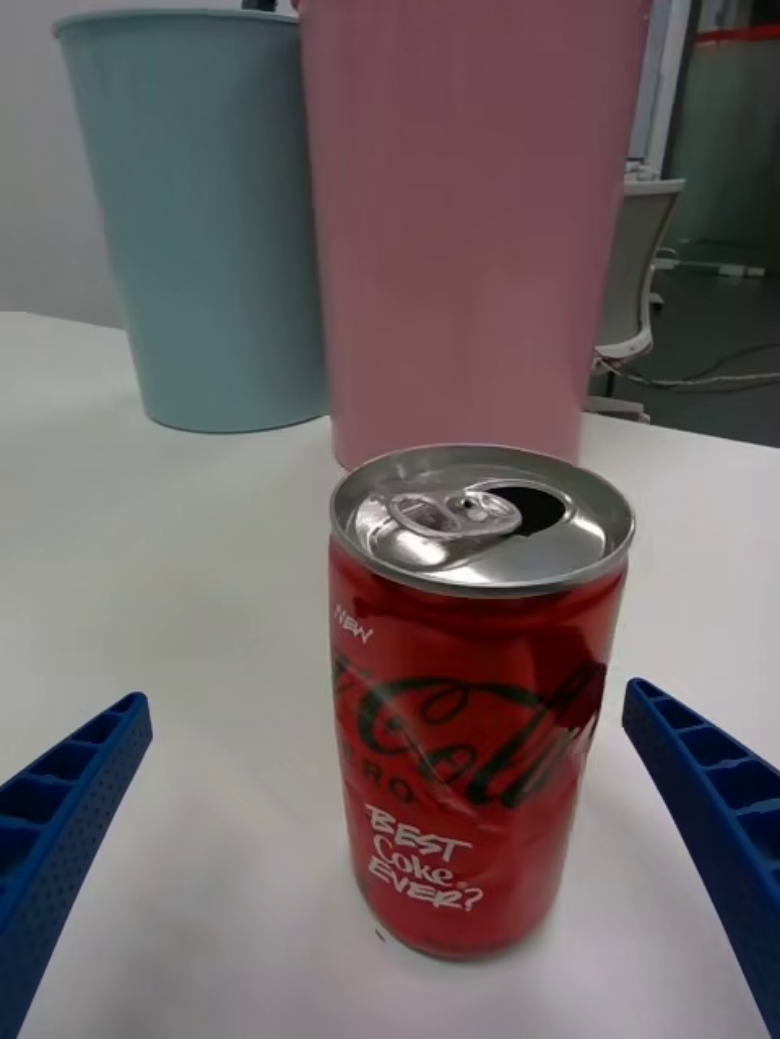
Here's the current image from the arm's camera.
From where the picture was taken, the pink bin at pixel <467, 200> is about 262 millimetres away.
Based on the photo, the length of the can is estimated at 109 millimetres.
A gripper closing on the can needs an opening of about 48 millimetres.
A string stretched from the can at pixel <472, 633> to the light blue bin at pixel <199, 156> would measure 339 millimetres.
